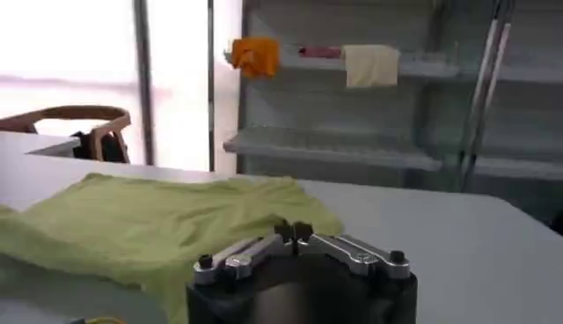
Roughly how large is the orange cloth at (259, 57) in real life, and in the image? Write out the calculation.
Real span ~ 17.8 cm
Opposite edges: (232, 57), (278, 57)
Span in pixels = 278 - 232 = 46 px
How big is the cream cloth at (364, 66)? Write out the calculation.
Real span ~ 19.1 cm
Opposite edges: (346, 66), (398, 66)
Span in pixels = 398 - 346 = 52 px
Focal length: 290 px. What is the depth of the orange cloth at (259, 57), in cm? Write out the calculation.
Depth = focal length * real span / span in pixels = 290 * 17.8 / 46 = 112.2 cm
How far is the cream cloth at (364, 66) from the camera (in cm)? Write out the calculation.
Depth = focal length * real span / span in pixels = 290 * 19.1 / 52 = 106.5 cm
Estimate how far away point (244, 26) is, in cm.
146.6
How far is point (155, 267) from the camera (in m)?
0.32
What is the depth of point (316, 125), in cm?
153.7
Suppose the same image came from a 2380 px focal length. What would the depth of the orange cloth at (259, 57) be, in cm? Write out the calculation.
Depth = focal length * real span / span in pixels = 2380 * 17.8 / 46 = 921.0 cm
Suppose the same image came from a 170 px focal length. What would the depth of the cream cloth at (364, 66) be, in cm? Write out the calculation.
Depth = focal length * real span / span in pixels = 170 * 19.1 / 52 = 62.4 cm
